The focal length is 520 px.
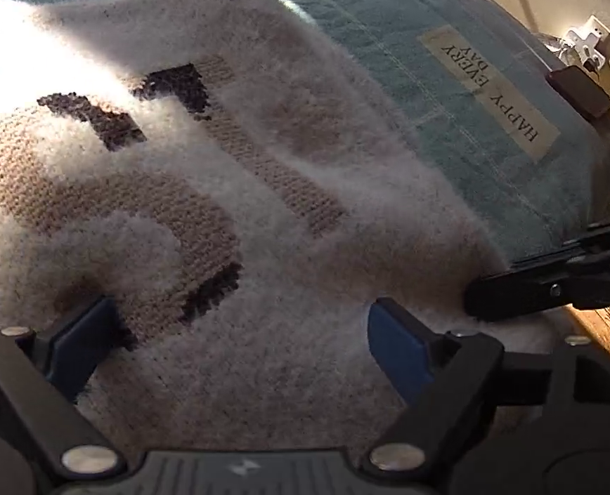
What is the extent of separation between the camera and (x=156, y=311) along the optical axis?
154mm

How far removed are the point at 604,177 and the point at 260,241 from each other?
448 mm

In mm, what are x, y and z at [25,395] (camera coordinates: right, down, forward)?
(-44, 25, 74)

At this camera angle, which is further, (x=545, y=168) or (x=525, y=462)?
(x=545, y=168)

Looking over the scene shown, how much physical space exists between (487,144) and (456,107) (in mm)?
40

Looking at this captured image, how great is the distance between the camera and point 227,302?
0.538 ft

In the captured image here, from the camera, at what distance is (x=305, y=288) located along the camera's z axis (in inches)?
6.92

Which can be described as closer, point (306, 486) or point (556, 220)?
point (306, 486)

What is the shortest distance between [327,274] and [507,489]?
128 mm

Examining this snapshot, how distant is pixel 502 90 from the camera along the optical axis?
18.01 inches

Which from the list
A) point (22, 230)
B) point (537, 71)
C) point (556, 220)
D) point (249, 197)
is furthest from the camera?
point (537, 71)

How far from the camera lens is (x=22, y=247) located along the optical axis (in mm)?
141

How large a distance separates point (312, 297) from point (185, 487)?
0.120 metres

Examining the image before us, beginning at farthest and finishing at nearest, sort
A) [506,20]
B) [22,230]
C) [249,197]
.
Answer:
1. [506,20]
2. [249,197]
3. [22,230]

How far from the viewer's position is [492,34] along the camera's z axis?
0.527 metres

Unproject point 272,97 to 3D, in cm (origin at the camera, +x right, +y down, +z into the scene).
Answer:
(-1.3, -6.3, 21.5)

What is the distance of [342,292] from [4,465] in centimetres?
13.6

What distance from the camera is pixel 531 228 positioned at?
14.42 inches

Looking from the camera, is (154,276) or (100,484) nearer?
(100,484)

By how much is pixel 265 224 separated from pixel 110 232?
0.173 ft

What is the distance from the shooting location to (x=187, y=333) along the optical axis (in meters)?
0.156

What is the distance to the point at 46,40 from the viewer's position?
208 mm

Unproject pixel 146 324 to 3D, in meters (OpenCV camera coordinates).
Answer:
(-0.047, 0.024, 0.152)
